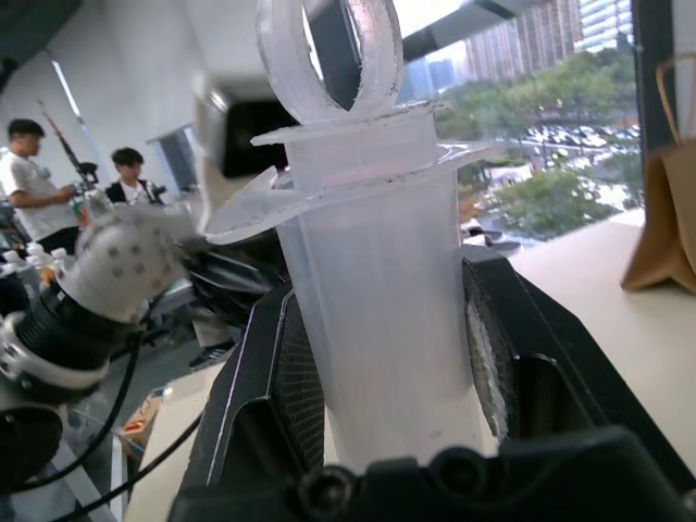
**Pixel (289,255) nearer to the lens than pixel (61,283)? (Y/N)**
Y

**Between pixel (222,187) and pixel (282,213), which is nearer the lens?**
pixel (282,213)

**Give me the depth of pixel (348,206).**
about 0.072 meters

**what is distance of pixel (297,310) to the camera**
about 0.087 meters

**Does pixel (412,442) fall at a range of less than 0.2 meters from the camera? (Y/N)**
Y

